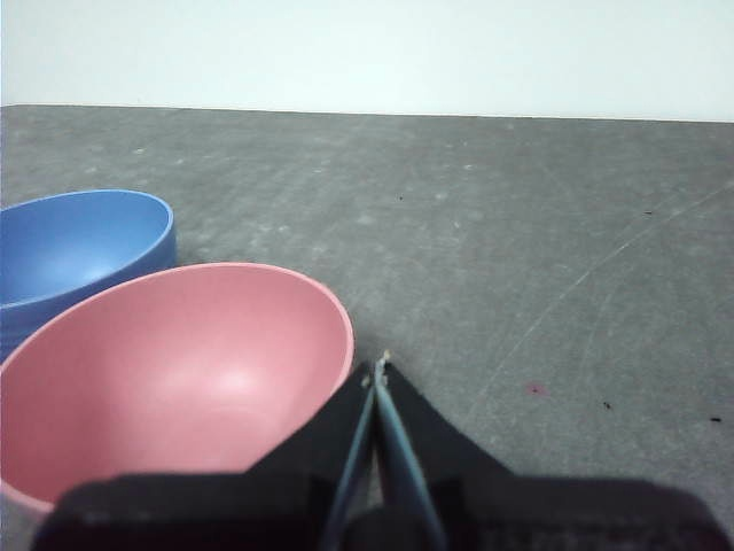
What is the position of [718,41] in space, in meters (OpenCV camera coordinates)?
(0.418, -0.284, 0.630)

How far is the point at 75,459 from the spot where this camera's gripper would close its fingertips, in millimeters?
163

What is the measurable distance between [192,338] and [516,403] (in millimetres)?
178

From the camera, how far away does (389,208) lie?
19.80 inches

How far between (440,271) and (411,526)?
1.095 ft

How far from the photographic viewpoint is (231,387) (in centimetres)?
27.2

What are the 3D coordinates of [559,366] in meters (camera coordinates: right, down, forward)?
(0.108, 0.055, 0.307)

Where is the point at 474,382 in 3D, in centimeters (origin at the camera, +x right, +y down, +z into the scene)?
(5.7, 6.3, 30.0)

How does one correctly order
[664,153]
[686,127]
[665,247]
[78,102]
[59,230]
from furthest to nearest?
[78,102] → [686,127] → [664,153] → [665,247] → [59,230]

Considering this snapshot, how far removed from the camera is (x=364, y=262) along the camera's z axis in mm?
419

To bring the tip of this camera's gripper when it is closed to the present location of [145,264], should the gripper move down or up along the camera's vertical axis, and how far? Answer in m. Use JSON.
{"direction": "up", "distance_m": 0.031}

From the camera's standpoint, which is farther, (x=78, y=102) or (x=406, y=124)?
(x=78, y=102)

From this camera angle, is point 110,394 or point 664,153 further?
point 664,153

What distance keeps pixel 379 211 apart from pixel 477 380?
23.7cm

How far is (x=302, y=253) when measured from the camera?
43.6 centimetres

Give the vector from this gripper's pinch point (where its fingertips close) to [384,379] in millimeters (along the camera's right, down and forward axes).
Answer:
(2, -2, -16)

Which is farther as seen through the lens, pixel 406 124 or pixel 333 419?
pixel 406 124

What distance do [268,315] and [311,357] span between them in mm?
35

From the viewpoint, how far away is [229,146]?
0.681 metres

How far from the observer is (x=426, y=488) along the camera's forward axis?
0.075 metres

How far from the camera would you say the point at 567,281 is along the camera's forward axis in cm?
38.1

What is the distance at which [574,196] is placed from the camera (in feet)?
1.646

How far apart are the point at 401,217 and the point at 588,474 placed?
29.0cm

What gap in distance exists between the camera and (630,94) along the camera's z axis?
2.259ft

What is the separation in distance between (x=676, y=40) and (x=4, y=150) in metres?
0.889

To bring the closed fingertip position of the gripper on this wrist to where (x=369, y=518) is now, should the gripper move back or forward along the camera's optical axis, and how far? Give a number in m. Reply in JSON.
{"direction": "back", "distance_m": 0.060}

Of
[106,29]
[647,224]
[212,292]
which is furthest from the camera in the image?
[106,29]
